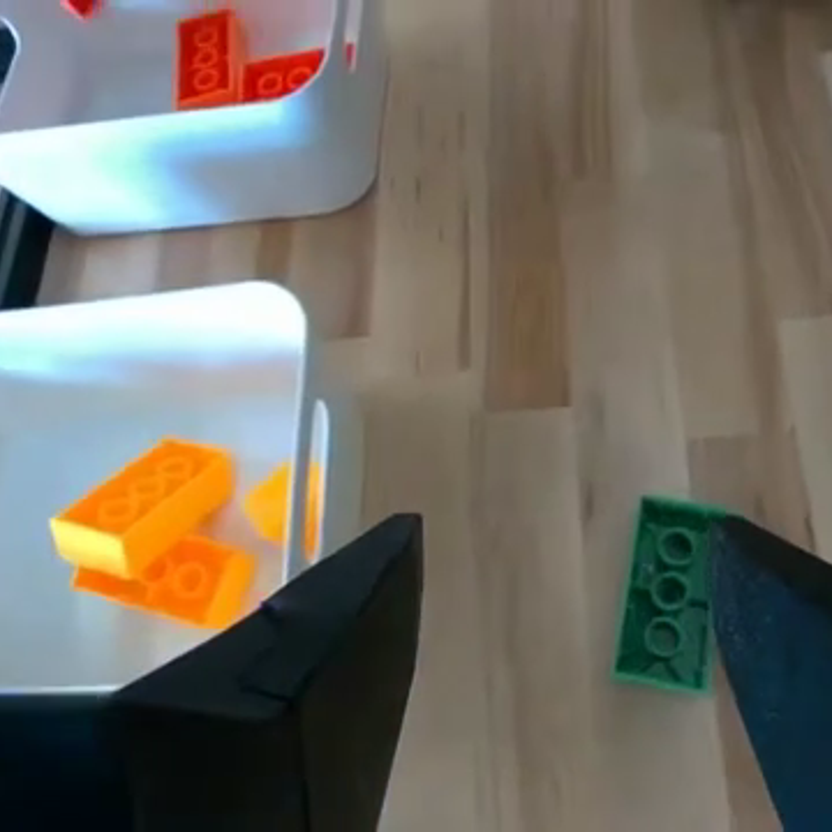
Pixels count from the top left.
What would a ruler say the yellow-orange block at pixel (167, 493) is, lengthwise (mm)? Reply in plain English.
The span of the yellow-orange block at pixel (167, 493) along its longest direction is 69 mm.
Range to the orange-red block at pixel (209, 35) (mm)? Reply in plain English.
From the lens, the orange-red block at pixel (209, 35) is about 402 mm away.
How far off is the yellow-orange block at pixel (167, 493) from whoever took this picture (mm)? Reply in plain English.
The camera sees the yellow-orange block at pixel (167, 493) at a depth of 288 mm.
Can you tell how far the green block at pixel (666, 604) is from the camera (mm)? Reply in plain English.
From the viewpoint of this photo, the green block at pixel (666, 604) is 263 mm away.
